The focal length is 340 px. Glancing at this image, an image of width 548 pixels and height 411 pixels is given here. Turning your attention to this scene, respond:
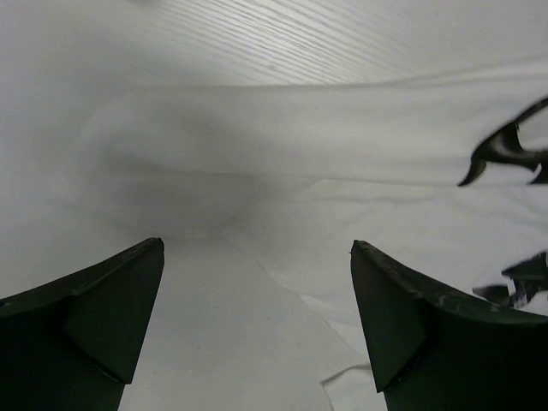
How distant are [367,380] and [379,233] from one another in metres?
0.18

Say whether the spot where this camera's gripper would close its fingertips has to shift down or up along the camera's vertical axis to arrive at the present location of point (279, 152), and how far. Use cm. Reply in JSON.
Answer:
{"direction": "up", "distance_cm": 5.8}

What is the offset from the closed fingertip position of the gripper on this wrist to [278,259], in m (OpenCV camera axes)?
(0.015, 0.027, 0.139)

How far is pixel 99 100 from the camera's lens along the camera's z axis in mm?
223

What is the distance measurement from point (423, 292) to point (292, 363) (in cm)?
28.7

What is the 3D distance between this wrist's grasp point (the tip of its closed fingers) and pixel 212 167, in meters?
0.12

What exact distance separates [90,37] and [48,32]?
24mm

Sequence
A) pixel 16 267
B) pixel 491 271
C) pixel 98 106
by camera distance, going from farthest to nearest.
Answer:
pixel 491 271
pixel 16 267
pixel 98 106

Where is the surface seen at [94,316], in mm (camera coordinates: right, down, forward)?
(-48, 30, 93)

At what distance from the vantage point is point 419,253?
0.30 m

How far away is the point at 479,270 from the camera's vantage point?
1.053 ft

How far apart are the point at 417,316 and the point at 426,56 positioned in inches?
8.65

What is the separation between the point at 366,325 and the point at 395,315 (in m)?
0.03

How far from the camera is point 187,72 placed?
0.22 meters

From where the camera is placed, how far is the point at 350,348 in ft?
1.12

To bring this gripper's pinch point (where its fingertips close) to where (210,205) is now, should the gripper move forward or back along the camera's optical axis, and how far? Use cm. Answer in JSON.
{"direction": "forward", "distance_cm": 11.2}

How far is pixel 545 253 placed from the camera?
32.3 cm

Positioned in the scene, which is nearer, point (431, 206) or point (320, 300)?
point (431, 206)

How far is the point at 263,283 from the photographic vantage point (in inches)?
11.66

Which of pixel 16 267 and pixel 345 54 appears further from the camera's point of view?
pixel 16 267

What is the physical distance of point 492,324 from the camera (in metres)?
0.06

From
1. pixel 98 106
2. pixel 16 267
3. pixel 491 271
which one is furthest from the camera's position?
pixel 491 271

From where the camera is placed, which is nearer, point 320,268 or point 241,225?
point 241,225

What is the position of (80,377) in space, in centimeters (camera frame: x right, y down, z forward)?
(-4.8, 4.4, 8.6)

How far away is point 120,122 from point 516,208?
33.7cm

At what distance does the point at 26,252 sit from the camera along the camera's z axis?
0.848ft

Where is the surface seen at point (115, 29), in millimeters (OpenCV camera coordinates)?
(-95, -112, 208)
